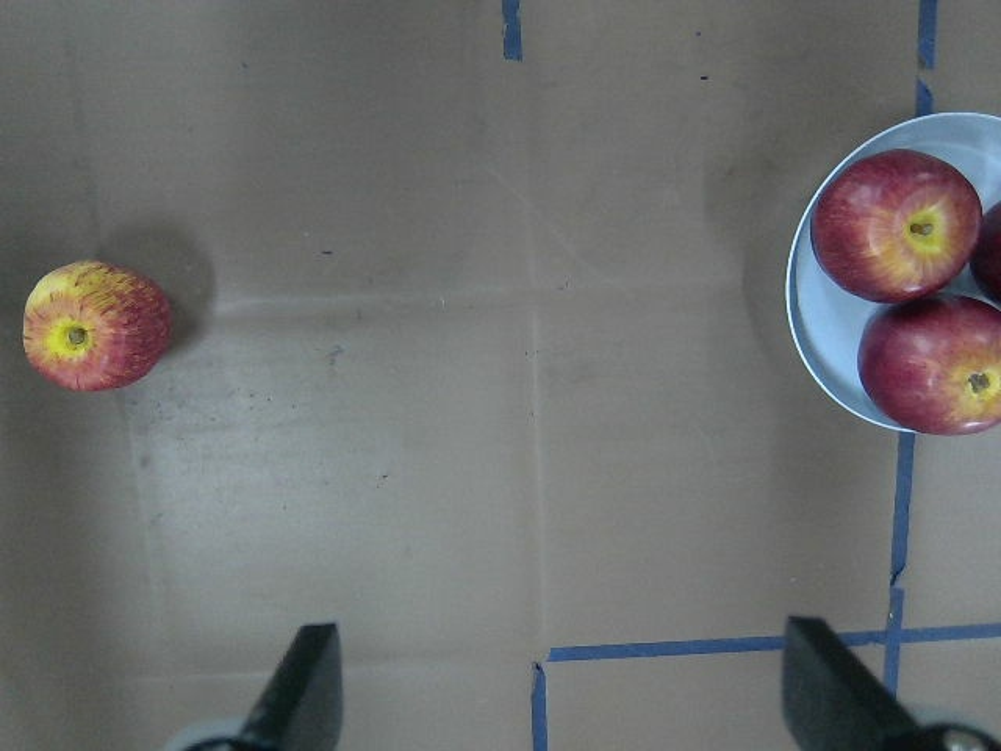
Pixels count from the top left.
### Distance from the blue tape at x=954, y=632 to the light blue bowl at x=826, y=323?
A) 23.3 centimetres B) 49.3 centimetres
A)

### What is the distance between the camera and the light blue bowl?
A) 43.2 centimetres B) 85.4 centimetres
A)

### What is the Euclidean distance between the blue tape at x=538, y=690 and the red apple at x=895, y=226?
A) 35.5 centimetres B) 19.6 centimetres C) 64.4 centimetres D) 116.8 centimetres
A)

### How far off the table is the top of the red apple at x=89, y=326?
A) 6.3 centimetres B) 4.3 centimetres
A)

